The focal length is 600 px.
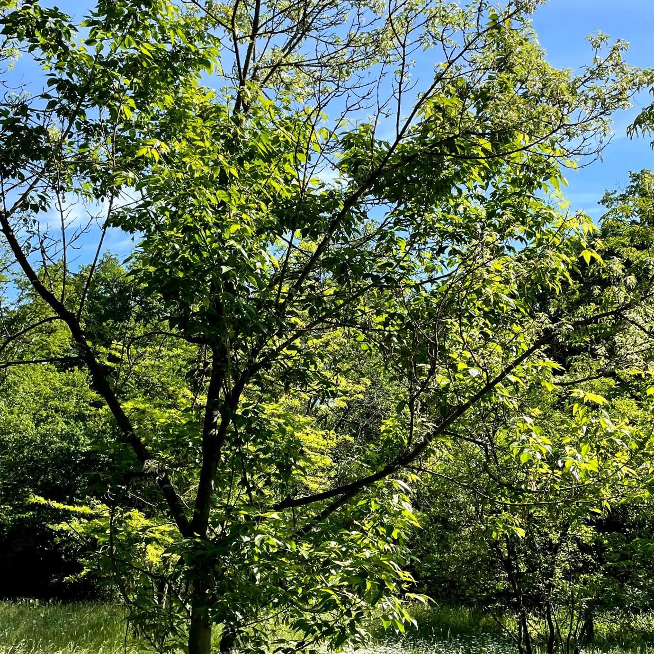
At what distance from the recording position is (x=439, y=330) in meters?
2.96

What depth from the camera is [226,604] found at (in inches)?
118

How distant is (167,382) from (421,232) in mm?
5258

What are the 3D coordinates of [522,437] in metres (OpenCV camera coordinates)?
(0.95, 0.54, 2.94)

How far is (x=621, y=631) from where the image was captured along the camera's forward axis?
1185 cm

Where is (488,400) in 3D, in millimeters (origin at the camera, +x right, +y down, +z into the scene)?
(996, 449, 3718)

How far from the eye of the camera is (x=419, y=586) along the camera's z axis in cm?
1041

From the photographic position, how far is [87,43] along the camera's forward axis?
326 cm

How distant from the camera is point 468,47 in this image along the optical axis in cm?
322

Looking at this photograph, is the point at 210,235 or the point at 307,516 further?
the point at 307,516

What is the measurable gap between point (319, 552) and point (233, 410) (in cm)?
89

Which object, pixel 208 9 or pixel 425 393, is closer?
pixel 425 393

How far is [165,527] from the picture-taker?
4.28 metres

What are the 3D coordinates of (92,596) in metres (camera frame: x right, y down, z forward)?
(-7.27, 8.32, 19.01)

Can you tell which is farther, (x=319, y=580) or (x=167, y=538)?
(x=167, y=538)

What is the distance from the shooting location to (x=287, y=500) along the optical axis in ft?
12.6

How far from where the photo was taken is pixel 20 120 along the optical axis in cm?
316

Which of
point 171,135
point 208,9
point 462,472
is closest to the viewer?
point 171,135

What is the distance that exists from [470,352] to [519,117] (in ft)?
4.17

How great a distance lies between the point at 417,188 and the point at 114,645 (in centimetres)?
1245

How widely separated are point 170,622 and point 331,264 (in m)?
2.18

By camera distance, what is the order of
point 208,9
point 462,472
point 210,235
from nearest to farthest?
point 210,235 < point 208,9 < point 462,472

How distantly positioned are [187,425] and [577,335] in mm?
2652
